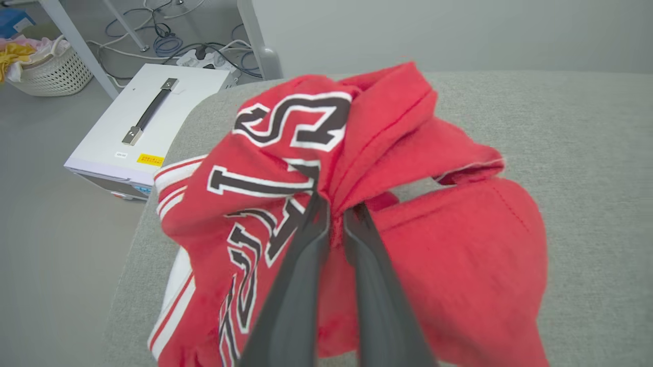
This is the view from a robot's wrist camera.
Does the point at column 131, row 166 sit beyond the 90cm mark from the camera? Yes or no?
no
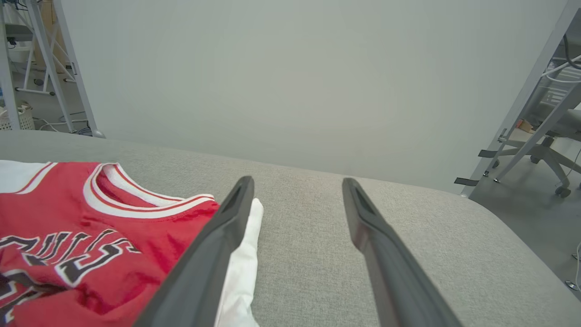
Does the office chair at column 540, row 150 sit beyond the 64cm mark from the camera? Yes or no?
yes
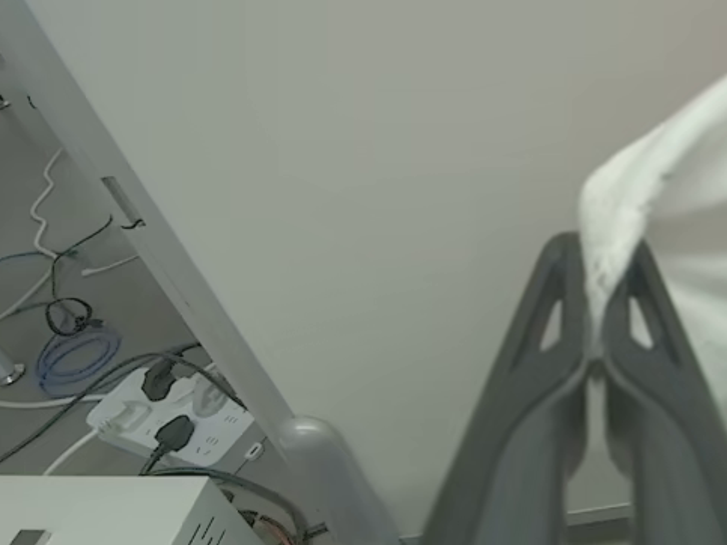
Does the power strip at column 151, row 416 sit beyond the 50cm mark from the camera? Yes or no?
yes
